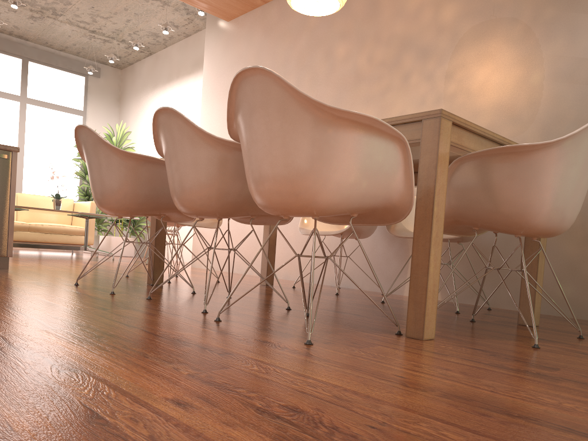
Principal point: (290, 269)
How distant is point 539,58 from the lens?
319cm

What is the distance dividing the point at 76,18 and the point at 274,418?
8108mm

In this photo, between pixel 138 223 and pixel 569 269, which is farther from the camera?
pixel 138 223

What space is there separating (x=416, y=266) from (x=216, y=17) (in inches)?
203

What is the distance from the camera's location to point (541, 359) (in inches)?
62.5

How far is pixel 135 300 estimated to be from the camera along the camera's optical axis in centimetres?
239

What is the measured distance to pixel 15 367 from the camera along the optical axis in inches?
41.7

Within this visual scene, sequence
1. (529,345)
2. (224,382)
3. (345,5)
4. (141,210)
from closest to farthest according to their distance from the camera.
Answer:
(224,382) → (529,345) → (141,210) → (345,5)

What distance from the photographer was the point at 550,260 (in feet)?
10.2

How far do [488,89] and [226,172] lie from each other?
2205mm

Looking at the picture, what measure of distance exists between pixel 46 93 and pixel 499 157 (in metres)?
8.64

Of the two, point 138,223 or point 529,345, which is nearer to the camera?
point 529,345

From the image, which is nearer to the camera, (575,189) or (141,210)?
(575,189)

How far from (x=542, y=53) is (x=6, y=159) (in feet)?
12.2

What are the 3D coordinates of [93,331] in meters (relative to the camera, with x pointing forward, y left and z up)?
(1.52, 0.59, -0.19)

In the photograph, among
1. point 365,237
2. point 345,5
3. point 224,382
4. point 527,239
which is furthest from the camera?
point 345,5

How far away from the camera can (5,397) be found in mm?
866

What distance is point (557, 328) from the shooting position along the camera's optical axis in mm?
2429

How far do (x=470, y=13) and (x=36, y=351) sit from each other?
359 centimetres

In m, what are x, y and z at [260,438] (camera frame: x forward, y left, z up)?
(0.76, 0.04, -0.25)

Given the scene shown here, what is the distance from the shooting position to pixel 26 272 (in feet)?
11.7

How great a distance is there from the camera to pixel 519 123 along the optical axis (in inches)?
129

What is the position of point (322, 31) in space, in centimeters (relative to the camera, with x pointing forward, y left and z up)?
(459, -30, 216)
